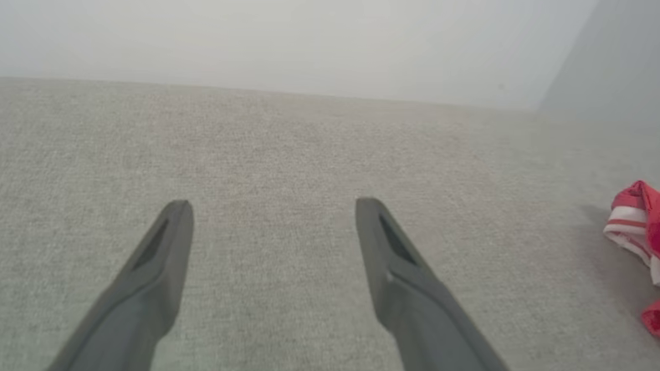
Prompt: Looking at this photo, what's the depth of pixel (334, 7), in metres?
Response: 0.535m.

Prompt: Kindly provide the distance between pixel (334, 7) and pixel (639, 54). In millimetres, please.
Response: 555mm.

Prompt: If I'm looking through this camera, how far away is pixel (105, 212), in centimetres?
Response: 20.5cm.

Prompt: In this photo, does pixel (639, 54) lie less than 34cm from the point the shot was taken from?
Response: No.

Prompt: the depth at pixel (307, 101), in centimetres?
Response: 36.2cm.

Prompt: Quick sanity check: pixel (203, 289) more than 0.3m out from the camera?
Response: No.

